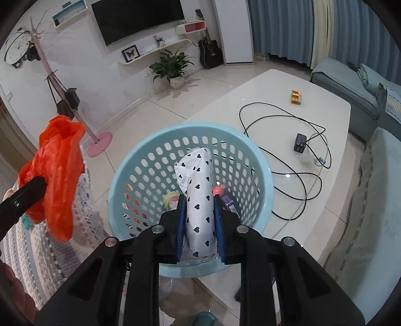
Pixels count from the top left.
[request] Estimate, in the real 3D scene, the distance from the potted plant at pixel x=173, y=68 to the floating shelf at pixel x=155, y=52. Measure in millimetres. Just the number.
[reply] 379
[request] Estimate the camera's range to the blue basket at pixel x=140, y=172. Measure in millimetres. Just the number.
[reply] 301
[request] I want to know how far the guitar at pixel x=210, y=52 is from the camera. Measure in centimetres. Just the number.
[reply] 188.2
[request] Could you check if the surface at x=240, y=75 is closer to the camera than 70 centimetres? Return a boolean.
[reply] False
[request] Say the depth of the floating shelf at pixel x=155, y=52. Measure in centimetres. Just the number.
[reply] 149.2
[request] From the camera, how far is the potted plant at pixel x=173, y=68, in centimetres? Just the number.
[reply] 152.0
